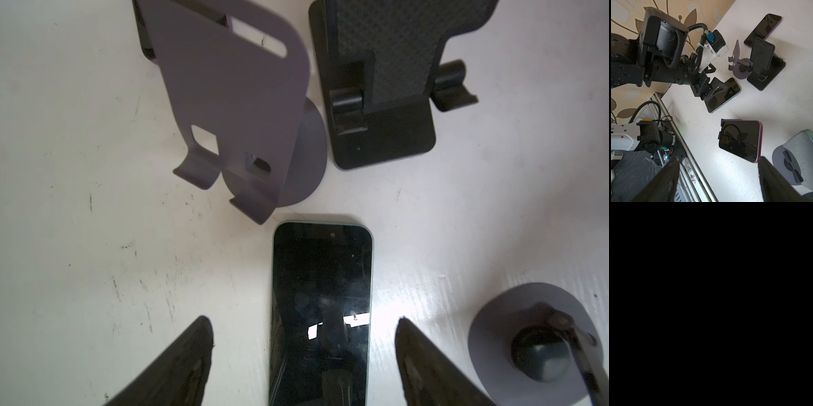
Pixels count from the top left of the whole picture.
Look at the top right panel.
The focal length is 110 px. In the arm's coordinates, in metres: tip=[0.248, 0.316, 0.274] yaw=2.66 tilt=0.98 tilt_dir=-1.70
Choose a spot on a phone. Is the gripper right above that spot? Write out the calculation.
Phone: at (740, 140)
Where the gripper would land: (751, 159)
Offset right in the picture ≈ -0.022 m
Offset up in the picture ≈ 0.032 m
Picture right, in the arm's axes = (cos(yaw), sin(yaw)) = (cos(2.66), sin(2.66)) = (-0.886, 0.463)
Picture up, in the arm's axes = (-sin(yaw), cos(yaw)) = (-0.463, -0.886)
Move = offset right × picture right + offset up × picture up = -0.022 × (-0.886, 0.463) + 0.032 × (-0.463, -0.886) = (0.005, -0.039) m
Target = tip + move = (0.248, 0.316) + (0.005, -0.039) = (0.253, 0.277) m
Distance to move = √(0.005² + (-0.039)²) = 0.039 m
Lined up (within 0.02 m)? 0.039 ≥ 0.02, so no
